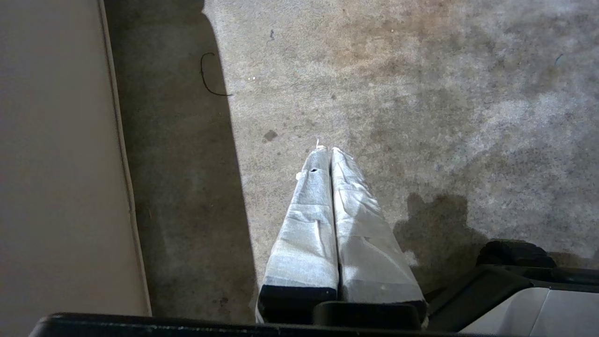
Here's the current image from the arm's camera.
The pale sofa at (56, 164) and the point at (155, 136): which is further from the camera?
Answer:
point at (155, 136)
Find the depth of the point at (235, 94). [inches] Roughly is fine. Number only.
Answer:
23
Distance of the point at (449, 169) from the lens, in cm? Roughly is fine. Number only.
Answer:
56
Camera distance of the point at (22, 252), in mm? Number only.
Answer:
252
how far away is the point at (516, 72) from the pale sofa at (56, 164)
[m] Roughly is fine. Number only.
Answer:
0.71
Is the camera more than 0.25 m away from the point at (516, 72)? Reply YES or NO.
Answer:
YES
